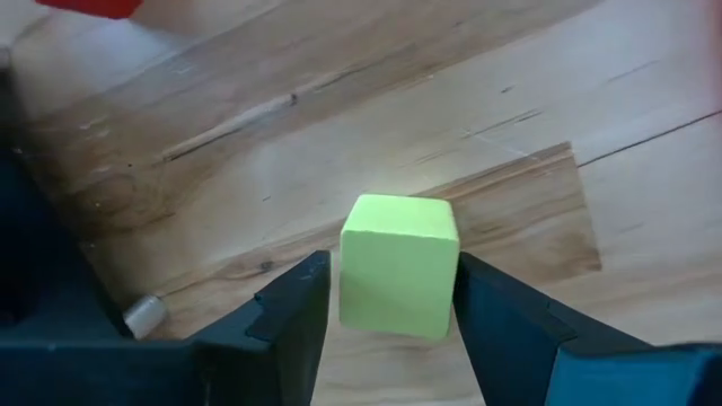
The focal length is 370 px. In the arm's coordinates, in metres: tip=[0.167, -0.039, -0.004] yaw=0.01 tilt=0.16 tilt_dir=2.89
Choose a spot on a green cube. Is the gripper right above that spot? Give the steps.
Green cube: at (398, 264)
Spot straight below the gripper: (397, 270)
Offset right in the picture ≈ 0.001 m
Offset up in the picture ≈ 0.010 m
Picture right, in the arm's axes = (cos(yaw), sin(yaw)) = (cos(0.01), sin(0.01)) = (1.000, 0.010)
Picture up, in the arm's axes = (-sin(yaw), cos(yaw)) = (-0.010, 1.000)
Move = offset right × picture right + offset up × picture up = 0.001 × (1.000, 0.010) + 0.010 × (-0.010, 1.000) = (0.001, 0.010) m
Goal = tip + move = (0.167, -0.039) + (0.001, 0.010) = (0.168, -0.029) m
Distance to move = √(0.001² + 0.010²) = 0.010 m
Lined up (within 0.02 m)? 0.010 < 0.02, so yes
